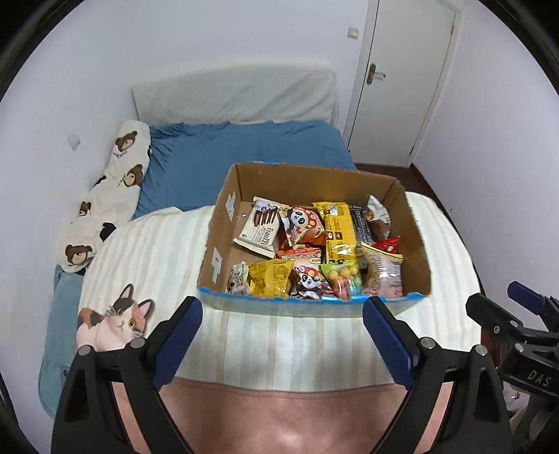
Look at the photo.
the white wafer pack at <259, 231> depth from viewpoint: 15.0 inches
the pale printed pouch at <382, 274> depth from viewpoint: 11.7 inches
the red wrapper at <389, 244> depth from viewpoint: 13.7 inches
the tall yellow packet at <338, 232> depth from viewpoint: 14.8 inches
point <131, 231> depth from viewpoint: 15.4 inches
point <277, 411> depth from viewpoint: 9.9 inches
